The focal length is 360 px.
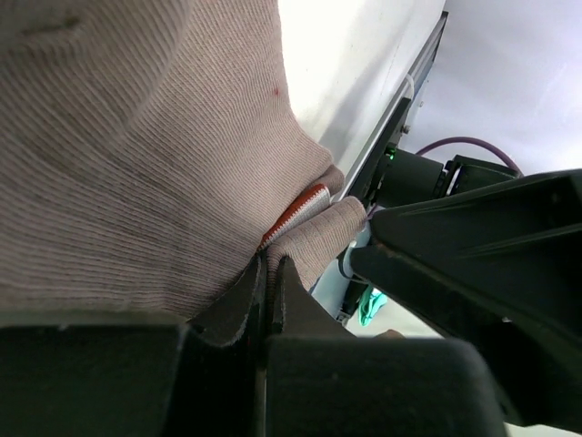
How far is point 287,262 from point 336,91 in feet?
0.335

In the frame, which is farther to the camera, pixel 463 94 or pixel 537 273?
pixel 463 94

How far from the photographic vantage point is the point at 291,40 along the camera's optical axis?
0.395 feet

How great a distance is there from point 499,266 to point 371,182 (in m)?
0.220

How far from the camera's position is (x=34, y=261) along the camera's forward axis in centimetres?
6.0

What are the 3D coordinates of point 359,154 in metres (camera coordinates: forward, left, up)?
(0.317, -0.062, 0.059)

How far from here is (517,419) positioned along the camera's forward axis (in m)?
0.174

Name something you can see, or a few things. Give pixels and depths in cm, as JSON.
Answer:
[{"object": "red-striped cuff", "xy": [293, 211], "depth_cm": 14.9}]

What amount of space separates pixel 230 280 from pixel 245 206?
28 millimetres

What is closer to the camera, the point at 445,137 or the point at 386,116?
the point at 386,116

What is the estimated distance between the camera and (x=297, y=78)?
0.449 feet

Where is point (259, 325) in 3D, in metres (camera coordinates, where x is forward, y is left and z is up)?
(0.078, 0.007, -0.023)

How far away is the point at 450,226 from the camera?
0.146 meters

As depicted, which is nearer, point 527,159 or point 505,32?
point 505,32

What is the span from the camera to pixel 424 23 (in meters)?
0.355

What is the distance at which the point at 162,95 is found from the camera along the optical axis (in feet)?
0.228

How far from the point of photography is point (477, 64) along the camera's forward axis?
1.716 feet
